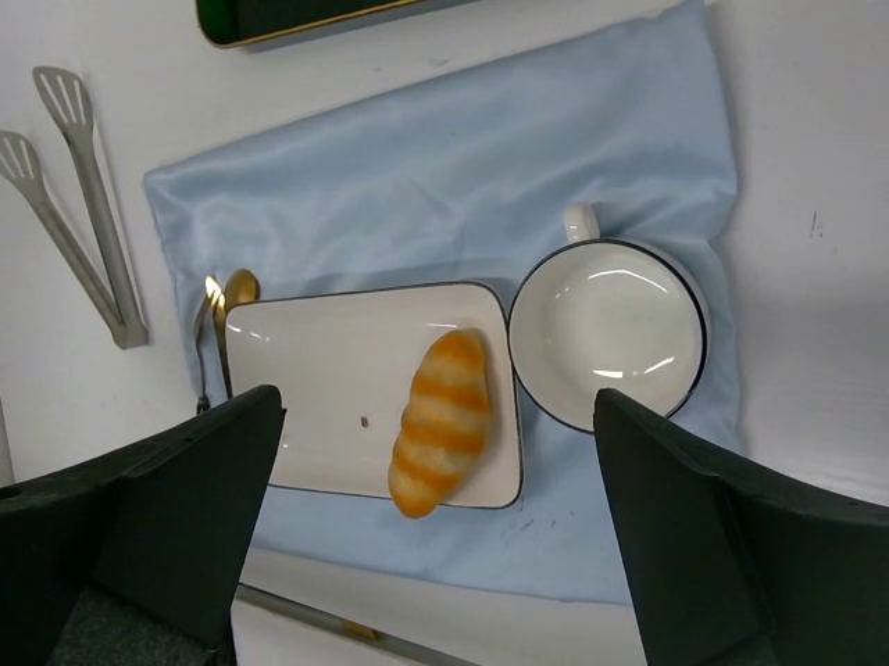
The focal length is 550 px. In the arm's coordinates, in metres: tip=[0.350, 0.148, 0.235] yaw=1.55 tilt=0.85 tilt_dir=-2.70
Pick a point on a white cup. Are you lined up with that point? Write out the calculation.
White cup: at (609, 312)
Where the gripper would land, going straight down: (602, 320)
Gap right in the picture ≈ 0.004 m
Gap up in the picture ≈ 0.004 m
Picture right, in the arm's axes = (cos(yaw), sin(yaw)) = (cos(1.55), sin(1.55)) = (0.021, 1.000)
Picture up, in the arm's axes = (-sin(yaw), cos(yaw)) = (-1.000, 0.021)
Move = gap right × picture right + gap up × picture up = 0.004 × (0.021, 1.000) + 0.004 × (-1.000, 0.021) = (-0.004, 0.004) m
Goal = tip + move = (0.350, 0.148) + (-0.004, 0.004) = (0.346, 0.152) m
Distance to move = √((-0.004)² + 0.004²) = 0.006 m
Lined up (within 0.02 m)? 0.006 < 0.02, so yes
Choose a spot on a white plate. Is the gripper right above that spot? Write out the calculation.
White plate: at (341, 354)
Where the gripper would land, going straight down: (602, 320)
Gap right in the picture ≈ -0.195 m
Gap up in the picture ≈ -0.037 m
Picture right, in the arm's axes = (cos(yaw), sin(yaw)) = (cos(1.55), sin(1.55)) = (0.021, 1.000)
Picture up, in the arm's axes = (-sin(yaw), cos(yaw)) = (-1.000, 0.021)
Move = gap right × picture right + gap up × picture up = -0.195 × (0.021, 1.000) + (-0.037) × (-1.000, 0.021) = (0.033, -0.196) m
Goal = tip + move = (0.350, 0.148) + (0.033, -0.196) = (0.383, -0.048) m
Distance to move = √(0.033² + (-0.196)²) = 0.199 m
Lined up (within 0.02 m)? 0.199 ≥ 0.02, so no
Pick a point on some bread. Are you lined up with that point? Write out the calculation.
Bread: at (446, 416)
Where the gripper would land, going straight down: (602, 320)
Gap right in the picture ≈ -0.088 m
Gap up in the picture ≈ -0.063 m
Picture right, in the arm's axes = (cos(yaw), sin(yaw)) = (cos(1.55), sin(1.55)) = (0.021, 1.000)
Picture up, in the arm's axes = (-sin(yaw), cos(yaw)) = (-1.000, 0.021)
Move = gap right × picture right + gap up × picture up = -0.088 × (0.021, 1.000) + (-0.063) × (-1.000, 0.021) = (0.061, -0.089) m
Goal = tip + move = (0.350, 0.148) + (0.061, -0.089) = (0.411, 0.059) m
Distance to move = √(0.061² + (-0.089)²) = 0.108 m
Lined up (within 0.02 m)? 0.108 ≥ 0.02, so no
